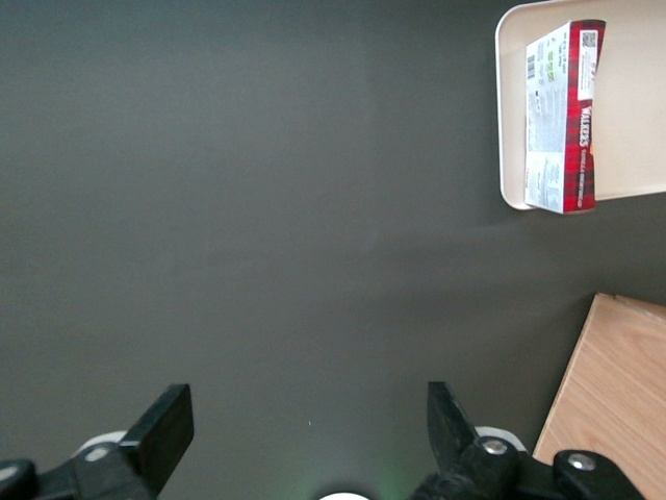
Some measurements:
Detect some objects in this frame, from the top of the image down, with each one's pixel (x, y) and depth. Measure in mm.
beige plastic tray: [629, 130]; 557 mm
light wooden block: [610, 401]; 553 mm

